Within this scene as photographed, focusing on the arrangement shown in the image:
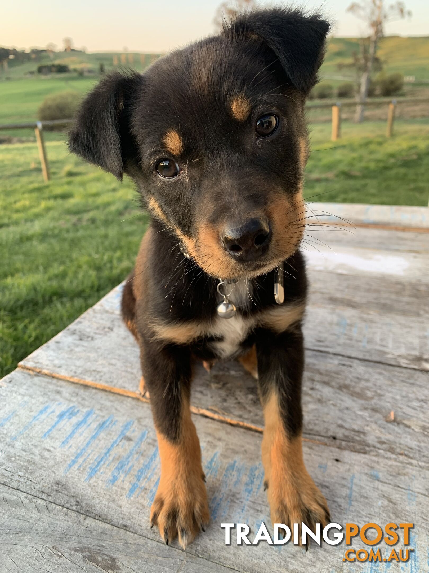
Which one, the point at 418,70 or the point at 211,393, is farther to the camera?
the point at 418,70

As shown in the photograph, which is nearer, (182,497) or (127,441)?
(182,497)

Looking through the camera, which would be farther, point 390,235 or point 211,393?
point 390,235

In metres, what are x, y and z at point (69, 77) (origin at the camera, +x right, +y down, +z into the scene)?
(-1.69, -2.43, 4.79)

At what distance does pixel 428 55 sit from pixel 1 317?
9.26 m

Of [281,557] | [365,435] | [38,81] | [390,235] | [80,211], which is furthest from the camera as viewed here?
[80,211]

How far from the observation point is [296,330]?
73.7 inches

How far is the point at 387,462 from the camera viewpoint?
1737 millimetres

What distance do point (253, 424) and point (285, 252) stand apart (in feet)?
3.04

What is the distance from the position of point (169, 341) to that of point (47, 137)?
535cm

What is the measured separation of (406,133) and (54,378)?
995 centimetres

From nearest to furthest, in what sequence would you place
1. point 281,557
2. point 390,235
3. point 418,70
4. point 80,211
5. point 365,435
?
point 281,557 → point 365,435 → point 390,235 → point 80,211 → point 418,70

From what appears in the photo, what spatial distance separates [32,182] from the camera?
593cm

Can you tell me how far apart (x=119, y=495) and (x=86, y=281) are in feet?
9.25

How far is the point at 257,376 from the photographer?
221 centimetres

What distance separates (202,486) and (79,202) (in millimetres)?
5623

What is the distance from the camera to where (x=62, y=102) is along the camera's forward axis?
5352 mm

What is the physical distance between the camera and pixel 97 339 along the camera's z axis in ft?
8.64

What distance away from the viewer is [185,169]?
1627mm

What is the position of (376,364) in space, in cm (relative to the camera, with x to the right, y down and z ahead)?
(91, 44, 231)

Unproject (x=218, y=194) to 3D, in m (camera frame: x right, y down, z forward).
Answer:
(0.01, -0.33, 1.46)

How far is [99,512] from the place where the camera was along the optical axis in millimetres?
1574

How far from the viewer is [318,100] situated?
8.81 metres
